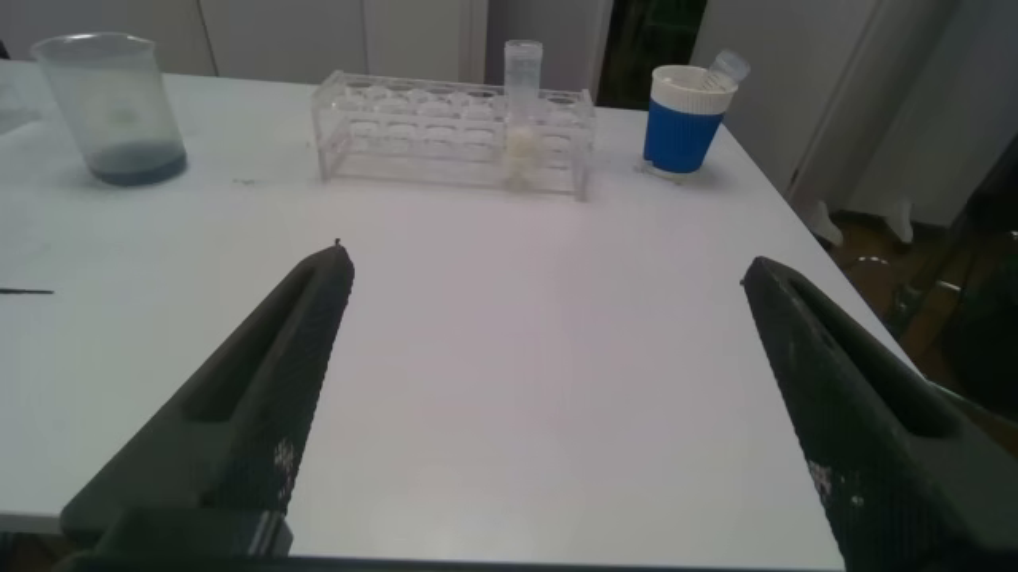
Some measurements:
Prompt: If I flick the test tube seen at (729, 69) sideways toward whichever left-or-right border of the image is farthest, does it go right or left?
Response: left

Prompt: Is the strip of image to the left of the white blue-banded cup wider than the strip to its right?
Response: yes

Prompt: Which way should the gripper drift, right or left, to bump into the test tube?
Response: right

